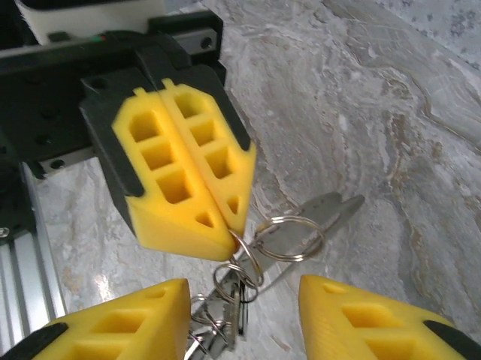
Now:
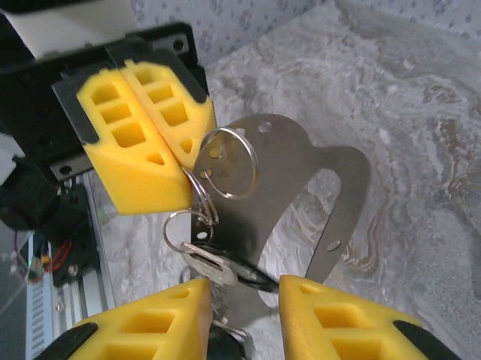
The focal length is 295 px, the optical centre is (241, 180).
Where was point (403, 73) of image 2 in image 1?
[367, 60]
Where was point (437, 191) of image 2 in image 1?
[382, 182]
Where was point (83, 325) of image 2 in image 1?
on the gripper
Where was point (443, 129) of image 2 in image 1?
[394, 123]
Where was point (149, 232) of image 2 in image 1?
[96, 195]
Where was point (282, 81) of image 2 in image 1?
[250, 46]
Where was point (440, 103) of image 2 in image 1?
[395, 98]
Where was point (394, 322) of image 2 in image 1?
on the gripper
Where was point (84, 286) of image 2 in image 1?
[16, 249]
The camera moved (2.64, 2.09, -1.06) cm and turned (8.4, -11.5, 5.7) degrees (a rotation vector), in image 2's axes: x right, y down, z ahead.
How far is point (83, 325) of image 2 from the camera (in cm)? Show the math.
Match in image 1: it moves with the camera, so can't triangulate
Depth ≈ 6.5 cm
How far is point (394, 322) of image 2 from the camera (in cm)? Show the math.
Match in image 1: it moves with the camera, so can't triangulate
Depth ≈ 6.2 cm
